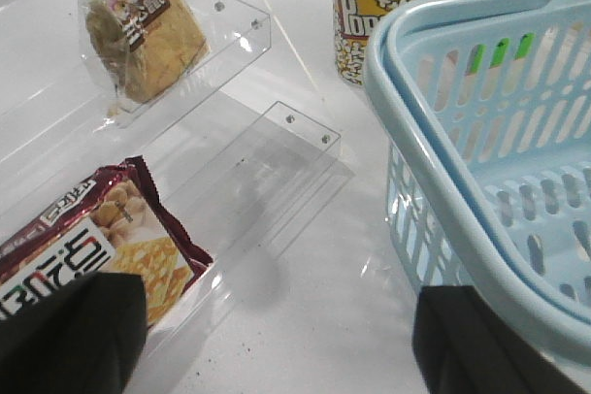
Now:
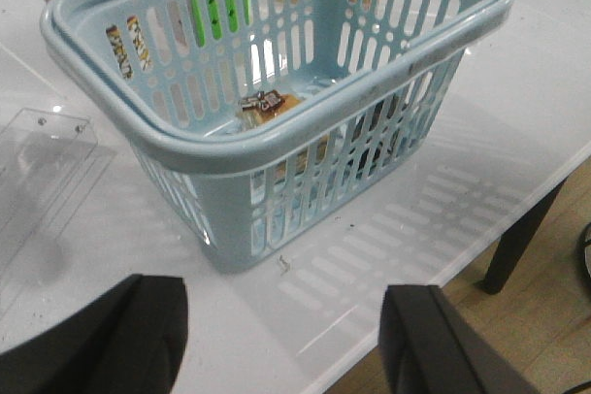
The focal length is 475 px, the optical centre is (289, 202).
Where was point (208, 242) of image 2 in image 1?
hidden
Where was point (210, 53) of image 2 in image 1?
[511, 100]
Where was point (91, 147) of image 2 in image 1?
[331, 162]
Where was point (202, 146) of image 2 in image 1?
[582, 327]
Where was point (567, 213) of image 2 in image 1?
out of view
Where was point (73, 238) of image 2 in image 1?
[293, 264]
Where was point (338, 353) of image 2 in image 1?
out of view
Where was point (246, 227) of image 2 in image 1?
hidden
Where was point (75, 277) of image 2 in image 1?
[288, 312]
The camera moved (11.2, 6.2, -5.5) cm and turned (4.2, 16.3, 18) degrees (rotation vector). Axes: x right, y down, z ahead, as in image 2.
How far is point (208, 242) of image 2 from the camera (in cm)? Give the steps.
Same point in image 1: hidden, so can't triangulate
Depth by eye: about 40.4 cm
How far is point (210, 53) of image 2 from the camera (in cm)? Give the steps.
Same point in image 1: (511, 100)
Lens distortion: small
Corrected for the turn = (511, 100) rotated by (-4.2, -16.3, -18) degrees = (330, 104)
Shift in x = 330 - 210 = 120 px
Pixels from centre = 330 - 289 = 41 px
Depth = (focal length * move right - pixels from centre * move ahead) / shift = (475 * 11.2 - 41 * (-5.5)) / 120 = (5320 - (-225.5)) / 120 = 5545.5 / 120 = 46.2 cm
